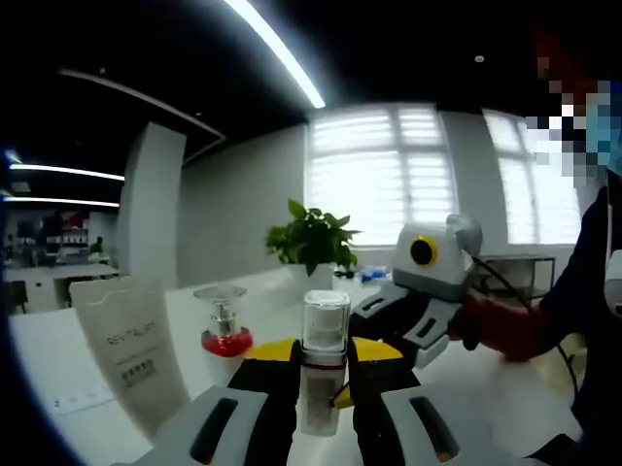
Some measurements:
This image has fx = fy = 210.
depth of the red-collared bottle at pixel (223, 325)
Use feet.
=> 0.4 ft.
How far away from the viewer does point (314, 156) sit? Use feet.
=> 8.0 ft.
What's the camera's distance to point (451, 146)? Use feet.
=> 6.1 ft.
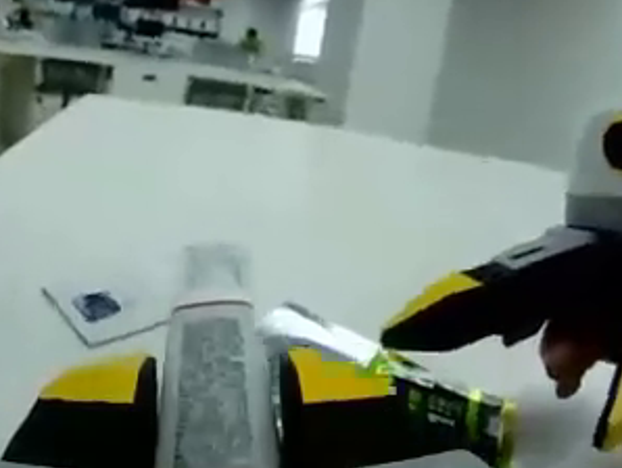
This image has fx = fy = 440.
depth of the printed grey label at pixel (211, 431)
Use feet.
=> 0.3 ft.
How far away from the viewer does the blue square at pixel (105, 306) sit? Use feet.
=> 0.8 ft.
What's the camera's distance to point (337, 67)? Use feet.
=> 9.6 ft.
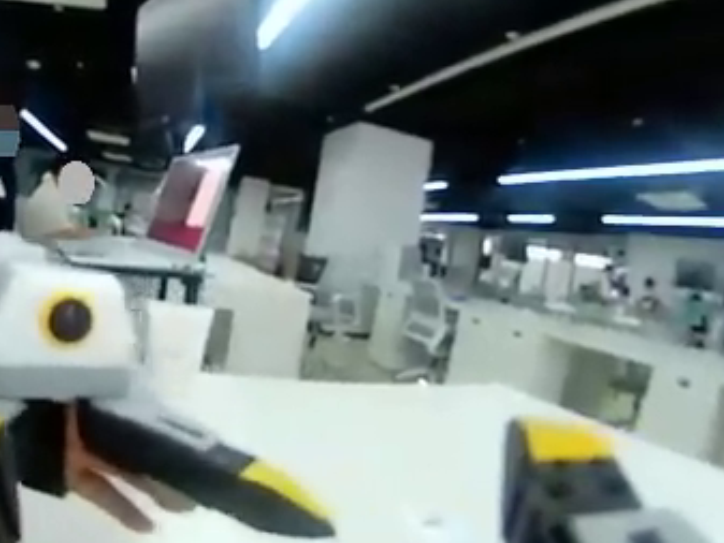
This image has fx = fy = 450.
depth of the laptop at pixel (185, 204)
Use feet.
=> 3.1 ft.
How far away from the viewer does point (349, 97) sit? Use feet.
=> 15.5 ft.
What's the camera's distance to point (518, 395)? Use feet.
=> 3.3 ft.
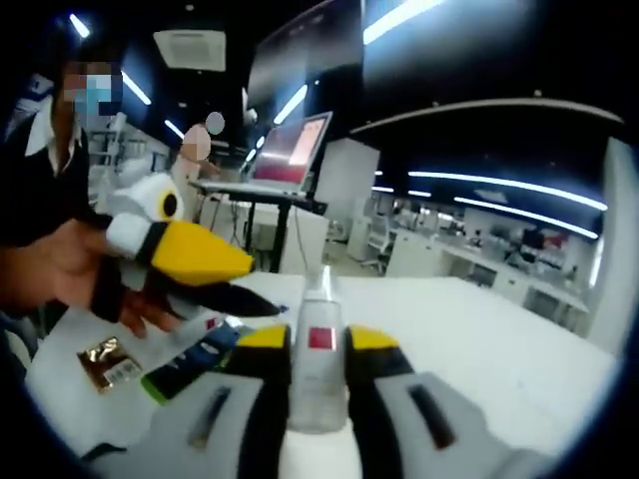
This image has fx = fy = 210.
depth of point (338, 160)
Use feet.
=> 15.3 ft.
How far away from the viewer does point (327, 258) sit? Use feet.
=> 11.5 ft.
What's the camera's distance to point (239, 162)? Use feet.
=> 17.4 ft.
